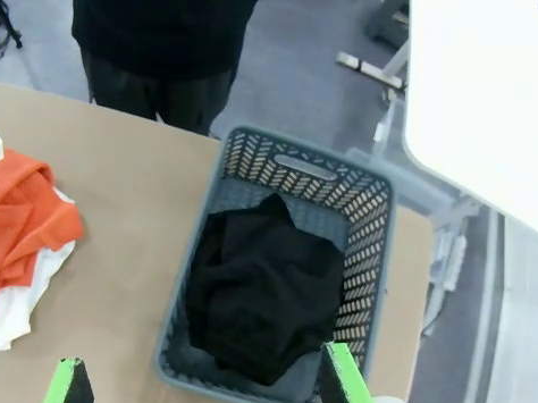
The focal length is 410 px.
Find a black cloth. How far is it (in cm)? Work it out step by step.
Location: (265, 279)
Edge pixels: (191, 271), (339, 305)
Span in the image = √((339 - 191)² + (305 - 271)²) = 152 px
Actual span ≈ 16.3 cm
Depth = focal length · actual span / span in the image = 410 · 16.3 / 152 = 44.0 cm
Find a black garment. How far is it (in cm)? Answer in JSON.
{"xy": [171, 26], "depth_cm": 59.3}
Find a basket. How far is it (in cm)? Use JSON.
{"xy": [338, 200], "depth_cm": 55.7}
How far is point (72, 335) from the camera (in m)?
0.50
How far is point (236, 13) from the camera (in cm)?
60.4
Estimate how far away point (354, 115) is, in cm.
170.2
